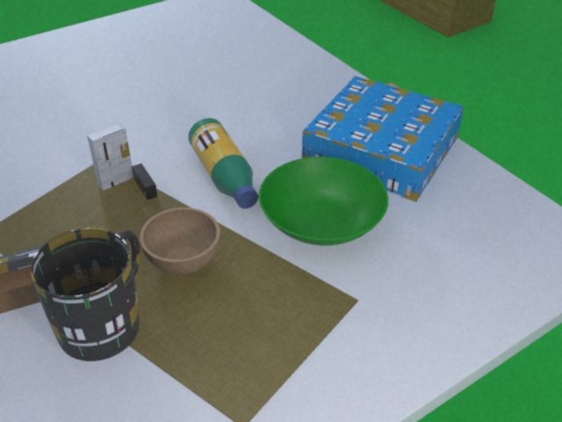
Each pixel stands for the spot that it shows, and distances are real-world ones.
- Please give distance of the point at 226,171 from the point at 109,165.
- 6.5 in
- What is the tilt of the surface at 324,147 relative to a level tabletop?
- 90 deg
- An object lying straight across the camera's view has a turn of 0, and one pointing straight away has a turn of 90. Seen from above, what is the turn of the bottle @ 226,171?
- 66 deg
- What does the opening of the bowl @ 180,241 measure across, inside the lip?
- 3.5 in
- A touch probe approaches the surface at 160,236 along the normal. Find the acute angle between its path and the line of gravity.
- 59 deg
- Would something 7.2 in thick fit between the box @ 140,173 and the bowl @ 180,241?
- no
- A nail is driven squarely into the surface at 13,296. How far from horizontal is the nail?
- 0 deg
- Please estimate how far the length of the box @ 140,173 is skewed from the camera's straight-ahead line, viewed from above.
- 30 deg
